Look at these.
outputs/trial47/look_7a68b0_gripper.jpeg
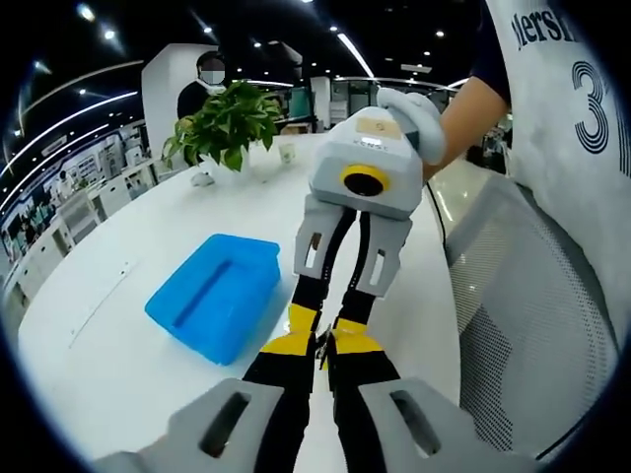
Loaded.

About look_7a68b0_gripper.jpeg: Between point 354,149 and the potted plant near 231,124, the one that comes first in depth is point 354,149.
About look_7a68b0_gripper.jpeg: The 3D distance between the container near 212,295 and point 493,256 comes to 403 mm.
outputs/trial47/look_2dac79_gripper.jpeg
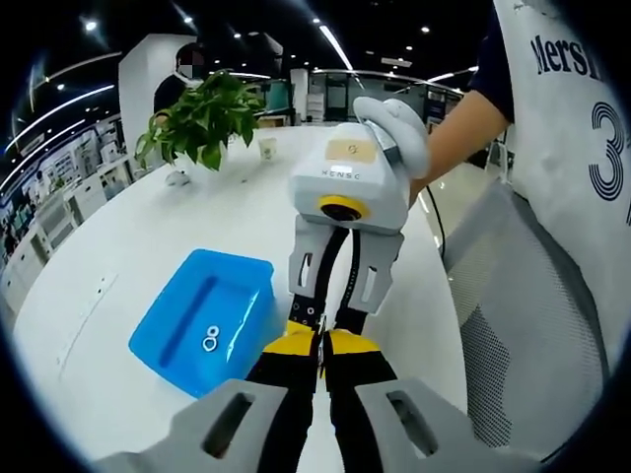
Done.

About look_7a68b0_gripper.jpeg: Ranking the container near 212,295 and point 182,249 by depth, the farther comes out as point 182,249.
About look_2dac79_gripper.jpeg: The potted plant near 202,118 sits 369 mm from the camera.
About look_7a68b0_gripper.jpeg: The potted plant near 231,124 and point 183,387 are 585 mm apart.
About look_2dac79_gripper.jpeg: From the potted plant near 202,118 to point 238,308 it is 423 mm.
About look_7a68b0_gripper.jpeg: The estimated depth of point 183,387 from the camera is 146 mm.
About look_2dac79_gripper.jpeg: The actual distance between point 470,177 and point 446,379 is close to 4194 mm.
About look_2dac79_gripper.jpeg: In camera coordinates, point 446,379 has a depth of 155 mm.
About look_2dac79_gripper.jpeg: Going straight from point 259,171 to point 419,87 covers 6108 mm.
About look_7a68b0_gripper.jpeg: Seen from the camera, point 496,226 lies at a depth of 223 mm.
